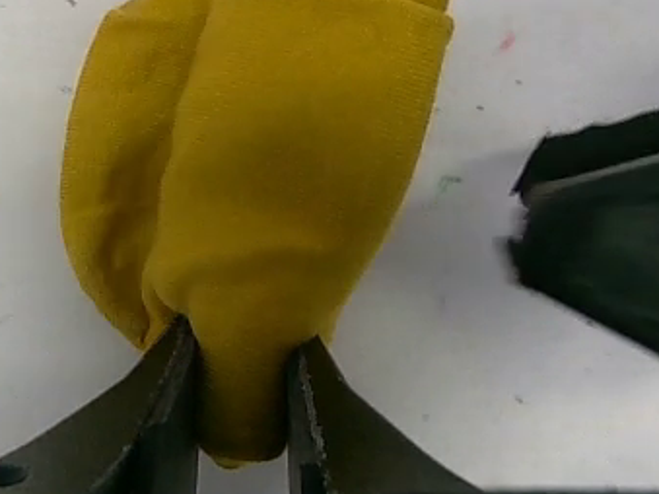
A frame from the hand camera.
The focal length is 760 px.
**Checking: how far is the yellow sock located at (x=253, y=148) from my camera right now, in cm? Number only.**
12.9

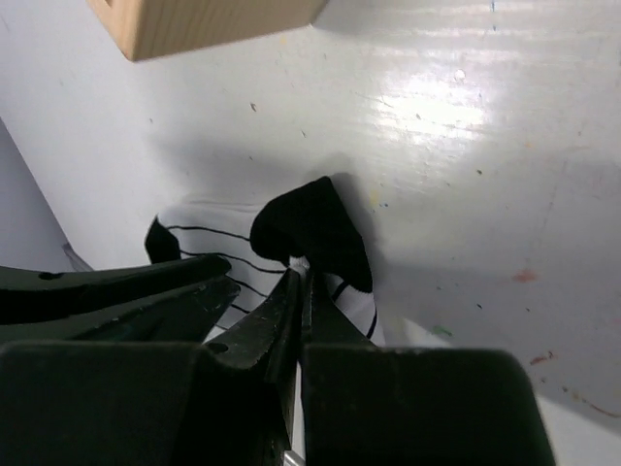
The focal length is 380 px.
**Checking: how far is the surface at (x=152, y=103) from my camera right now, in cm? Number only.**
18.9

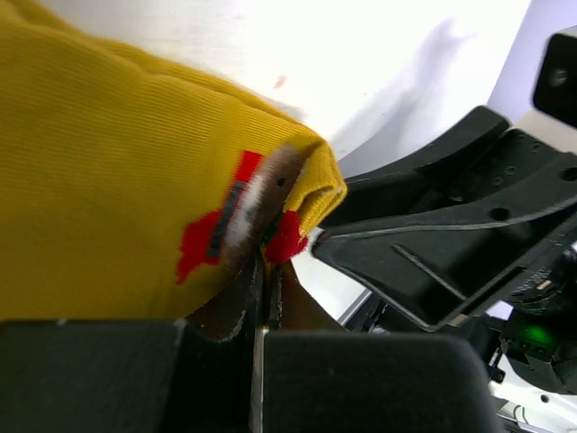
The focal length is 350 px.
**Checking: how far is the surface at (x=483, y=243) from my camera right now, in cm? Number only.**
16.5

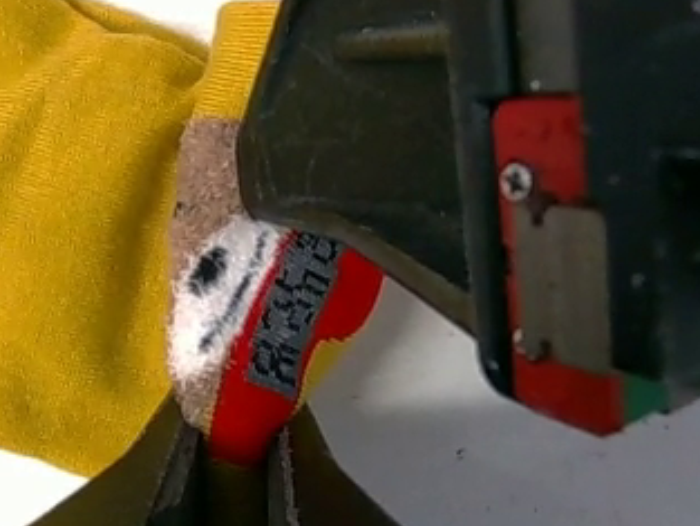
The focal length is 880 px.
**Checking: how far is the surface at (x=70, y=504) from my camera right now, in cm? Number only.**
9.0

